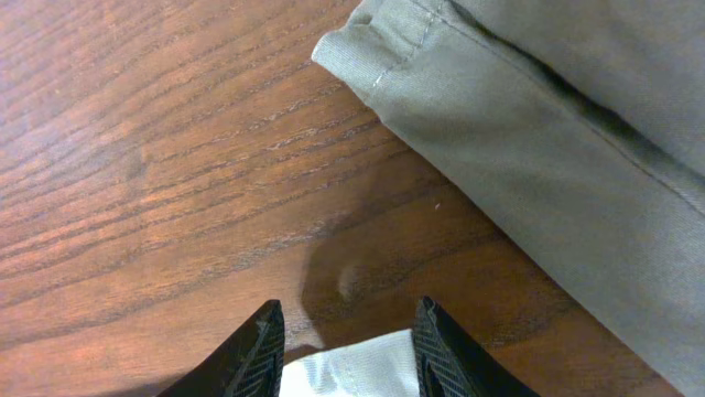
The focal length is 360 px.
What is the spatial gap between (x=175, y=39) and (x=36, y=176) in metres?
0.084

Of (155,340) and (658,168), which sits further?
(155,340)

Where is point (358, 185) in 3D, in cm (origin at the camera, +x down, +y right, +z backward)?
(-0.3, 0.3, -10.4)

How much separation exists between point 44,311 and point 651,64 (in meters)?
0.208

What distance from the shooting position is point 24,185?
0.147m

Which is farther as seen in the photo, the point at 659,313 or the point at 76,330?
the point at 76,330

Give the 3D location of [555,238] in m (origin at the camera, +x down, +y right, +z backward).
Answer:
(0.010, 0.050, -0.086)

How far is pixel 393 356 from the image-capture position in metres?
0.098

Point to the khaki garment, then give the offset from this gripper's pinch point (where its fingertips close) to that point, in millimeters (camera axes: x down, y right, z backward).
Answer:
(573, 143), offset (-47, 53, 11)

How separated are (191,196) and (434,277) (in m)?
0.084

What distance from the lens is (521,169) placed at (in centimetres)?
8.9

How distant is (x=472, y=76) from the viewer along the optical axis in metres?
0.091

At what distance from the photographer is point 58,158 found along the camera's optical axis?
14.2 centimetres

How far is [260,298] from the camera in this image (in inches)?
4.40

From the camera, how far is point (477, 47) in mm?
91

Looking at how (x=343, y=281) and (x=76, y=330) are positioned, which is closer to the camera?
(x=343, y=281)

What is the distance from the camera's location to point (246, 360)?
0.063 metres

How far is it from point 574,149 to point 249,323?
0.085 metres

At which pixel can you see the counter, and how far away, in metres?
(131, 131), 0.132 metres
